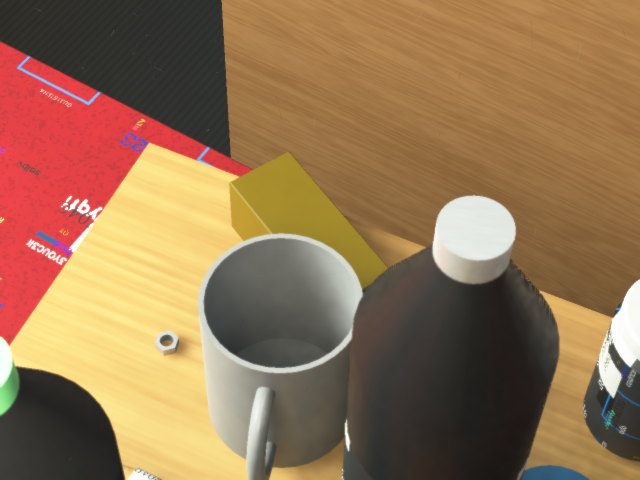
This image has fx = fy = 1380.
What depth does the camera see the bottle at (450, 358) at? -> 545 millimetres
What distance separates pixel (79, 475) from the camera? -> 526 millimetres
Please report the distance between the lens and the mug at (278, 327). -> 838 millimetres
Looking at this photo, what's the depth of pixel (377, 129)? -> 1335 millimetres
In this picture, how far from the camera is pixel (260, 342)? -> 846 millimetres
distance from camera to pixel (356, 473)? -> 647 millimetres
Check the photo: how much farther is the nut at (163, 338) than pixel (434, 430)? -> 284 millimetres
